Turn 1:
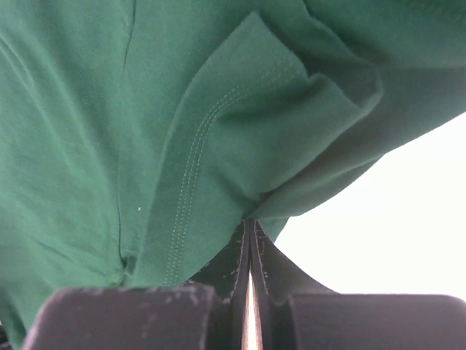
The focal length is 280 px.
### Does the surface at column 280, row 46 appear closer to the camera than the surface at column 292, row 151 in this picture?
Yes

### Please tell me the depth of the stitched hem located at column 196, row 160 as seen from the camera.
Roughly 6.0 inches

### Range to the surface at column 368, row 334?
Roughly 1.2 inches

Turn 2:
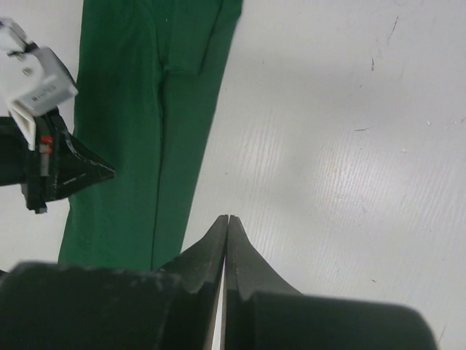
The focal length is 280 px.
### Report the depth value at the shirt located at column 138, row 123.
Roughly 15.0 inches

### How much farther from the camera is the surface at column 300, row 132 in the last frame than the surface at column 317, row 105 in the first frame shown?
8.5 inches

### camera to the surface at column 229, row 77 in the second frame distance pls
Roughly 13.6 inches

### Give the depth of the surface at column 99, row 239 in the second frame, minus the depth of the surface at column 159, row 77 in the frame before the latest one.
10.8 inches

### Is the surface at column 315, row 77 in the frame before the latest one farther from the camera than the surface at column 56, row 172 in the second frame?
No

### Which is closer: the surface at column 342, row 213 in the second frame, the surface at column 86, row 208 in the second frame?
The surface at column 342, row 213 in the second frame

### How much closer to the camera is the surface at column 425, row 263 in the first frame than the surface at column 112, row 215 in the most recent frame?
10.2 inches

